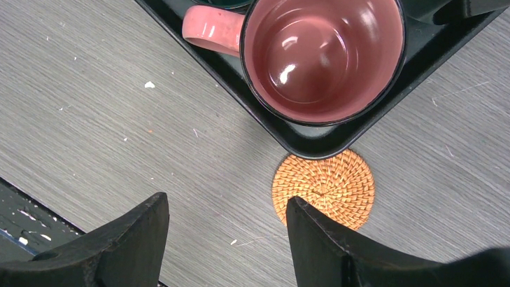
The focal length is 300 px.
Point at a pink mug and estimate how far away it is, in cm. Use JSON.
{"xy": [317, 41], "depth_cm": 26.2}
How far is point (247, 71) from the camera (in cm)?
17.0
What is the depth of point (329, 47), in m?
0.262
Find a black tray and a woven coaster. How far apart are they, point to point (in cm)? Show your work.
Black tray: pixel (435, 41), depth ≈ 25.0 cm
Woven coaster: pixel (331, 181), depth ≈ 29.0 cm
Gap in the image plane ≈ 14.0 cm
Depth gap = 29.0 - 25.0 = 4.0 cm
Straight-line distance = sqrt(gap in the image plane^2 + depth gap^2) = sqrt(14.0^2 + 4.0^2) = 14.6 cm
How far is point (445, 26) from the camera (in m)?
0.248
